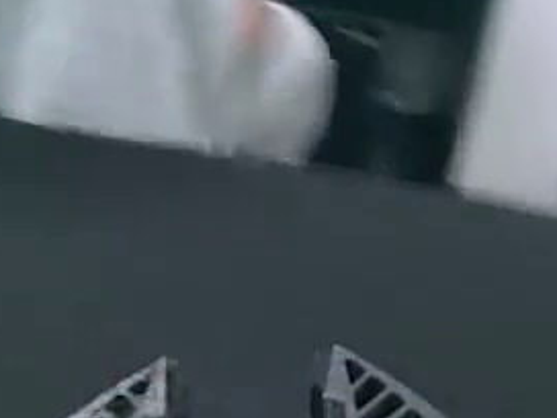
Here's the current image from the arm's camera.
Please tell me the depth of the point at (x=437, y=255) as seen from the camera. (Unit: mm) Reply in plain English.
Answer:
In camera coordinates, the point at (x=437, y=255) has a depth of 421 mm.
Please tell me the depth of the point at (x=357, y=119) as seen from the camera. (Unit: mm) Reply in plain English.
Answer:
In camera coordinates, the point at (x=357, y=119) has a depth of 1185 mm.
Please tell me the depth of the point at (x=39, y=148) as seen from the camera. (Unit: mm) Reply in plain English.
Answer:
In camera coordinates, the point at (x=39, y=148) has a depth of 456 mm.
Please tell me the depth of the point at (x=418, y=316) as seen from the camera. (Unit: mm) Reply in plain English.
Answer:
In camera coordinates, the point at (x=418, y=316) has a depth of 379 mm.
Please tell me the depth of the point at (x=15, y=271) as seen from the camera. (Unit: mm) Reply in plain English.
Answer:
In camera coordinates, the point at (x=15, y=271) has a depth of 369 mm.
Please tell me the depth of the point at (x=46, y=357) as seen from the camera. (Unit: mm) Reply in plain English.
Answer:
In camera coordinates, the point at (x=46, y=357) has a depth of 328 mm.
